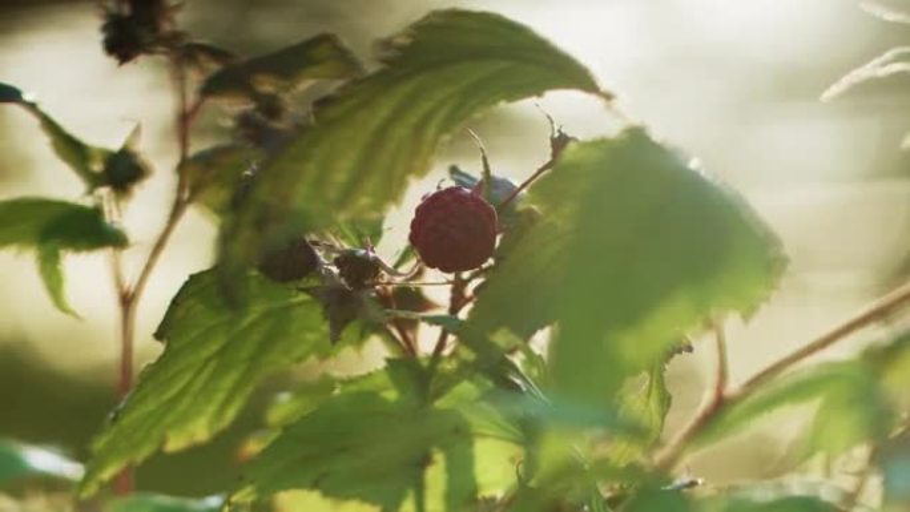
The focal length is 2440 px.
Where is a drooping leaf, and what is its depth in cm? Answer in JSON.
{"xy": [397, 124], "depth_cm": 37.3}
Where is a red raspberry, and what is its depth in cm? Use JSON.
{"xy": [454, 229], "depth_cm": 41.2}
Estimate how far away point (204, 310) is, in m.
0.46
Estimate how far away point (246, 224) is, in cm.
35.7
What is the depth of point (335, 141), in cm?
36.2
